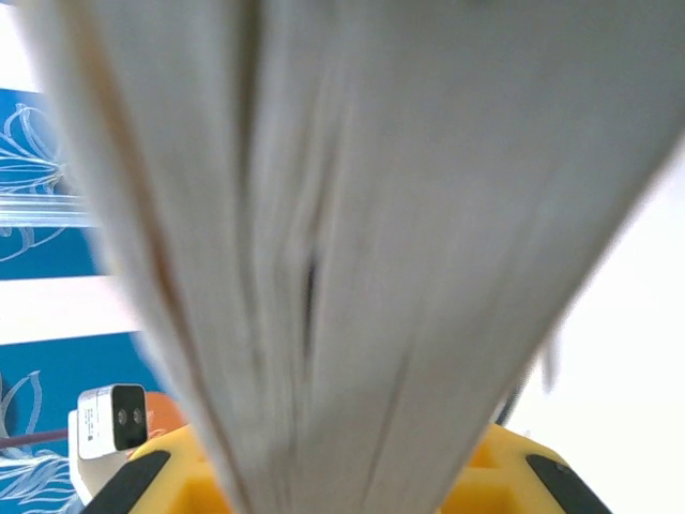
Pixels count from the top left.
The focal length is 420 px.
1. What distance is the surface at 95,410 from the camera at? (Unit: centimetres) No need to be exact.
26 cm
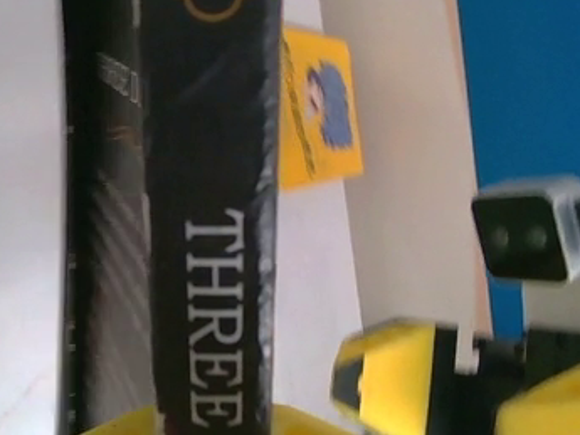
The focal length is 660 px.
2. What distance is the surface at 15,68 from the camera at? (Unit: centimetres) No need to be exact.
32 cm
